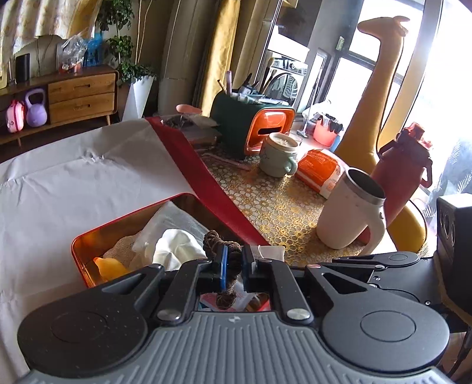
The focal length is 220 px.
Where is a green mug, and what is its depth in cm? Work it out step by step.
Position in the image: (277, 154)
Edges: (259, 154), (296, 155)
Span in pixels = √((296 - 259)² + (155 - 154)²) = 37 px
True span ≈ 8.0 cm
Distance = focal length × true span / span in pixels = 220 × 8.0 / 37 = 47.6 cm
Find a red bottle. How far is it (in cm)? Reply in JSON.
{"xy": [405, 157], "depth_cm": 28.7}
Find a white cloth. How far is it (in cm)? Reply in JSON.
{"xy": [177, 247], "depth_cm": 20.7}
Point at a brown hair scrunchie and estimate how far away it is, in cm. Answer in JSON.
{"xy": [225, 299], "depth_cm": 12.5}
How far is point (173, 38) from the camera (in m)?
1.238
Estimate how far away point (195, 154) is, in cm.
39.7
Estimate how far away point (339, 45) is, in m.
1.961
